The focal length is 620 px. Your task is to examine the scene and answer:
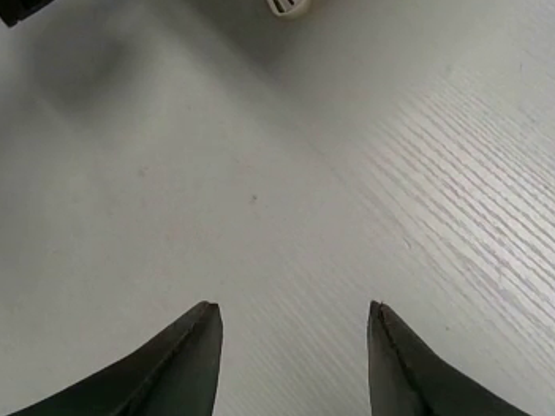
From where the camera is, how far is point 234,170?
332 mm

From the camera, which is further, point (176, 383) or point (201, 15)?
point (201, 15)

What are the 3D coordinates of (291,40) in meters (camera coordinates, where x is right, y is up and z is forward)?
(0.008, 0.089, 0.337)

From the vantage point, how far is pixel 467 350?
27.1 cm

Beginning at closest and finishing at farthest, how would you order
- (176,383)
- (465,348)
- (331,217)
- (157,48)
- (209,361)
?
1. (176,383)
2. (209,361)
3. (465,348)
4. (331,217)
5. (157,48)

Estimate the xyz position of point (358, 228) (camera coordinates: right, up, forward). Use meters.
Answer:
(0.040, -0.010, 0.301)

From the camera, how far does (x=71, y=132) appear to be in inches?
14.83

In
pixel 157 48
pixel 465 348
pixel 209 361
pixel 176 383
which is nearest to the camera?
pixel 176 383

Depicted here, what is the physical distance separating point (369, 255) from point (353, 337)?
0.132 ft

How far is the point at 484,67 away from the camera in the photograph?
0.970ft

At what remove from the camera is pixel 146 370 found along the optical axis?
10.0 cm

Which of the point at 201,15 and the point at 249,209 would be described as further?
the point at 201,15

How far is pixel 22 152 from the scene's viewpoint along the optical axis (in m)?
0.387

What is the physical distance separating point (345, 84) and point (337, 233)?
0.077 metres

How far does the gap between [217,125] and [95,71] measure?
9.1 cm

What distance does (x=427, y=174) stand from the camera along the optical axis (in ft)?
0.967

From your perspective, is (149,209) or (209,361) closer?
(209,361)

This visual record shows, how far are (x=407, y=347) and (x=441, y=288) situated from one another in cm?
17.8

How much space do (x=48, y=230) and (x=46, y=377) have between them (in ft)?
0.275

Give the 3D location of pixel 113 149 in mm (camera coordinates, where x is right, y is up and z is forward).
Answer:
(-93, 33, 364)

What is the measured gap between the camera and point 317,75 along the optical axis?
0.327 m

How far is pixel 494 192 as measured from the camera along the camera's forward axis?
282mm

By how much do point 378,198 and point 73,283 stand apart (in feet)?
0.587
